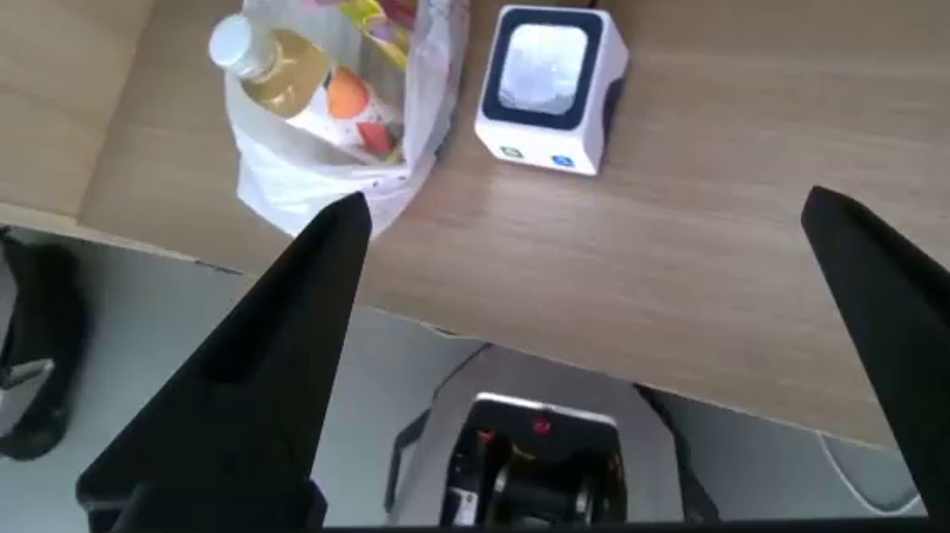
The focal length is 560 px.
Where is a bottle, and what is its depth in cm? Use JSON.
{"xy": [298, 85], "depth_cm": 40.9}
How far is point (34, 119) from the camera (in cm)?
61.2
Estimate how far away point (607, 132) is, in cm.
44.6
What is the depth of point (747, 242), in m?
0.395
